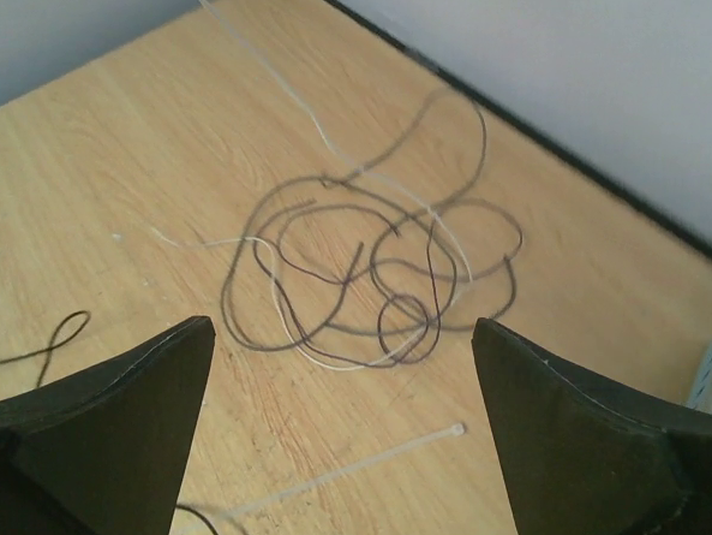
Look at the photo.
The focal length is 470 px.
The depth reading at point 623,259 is 407 mm.
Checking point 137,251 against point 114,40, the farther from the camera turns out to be point 114,40.
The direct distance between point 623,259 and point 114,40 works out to 707 mm.
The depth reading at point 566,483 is 85 mm.
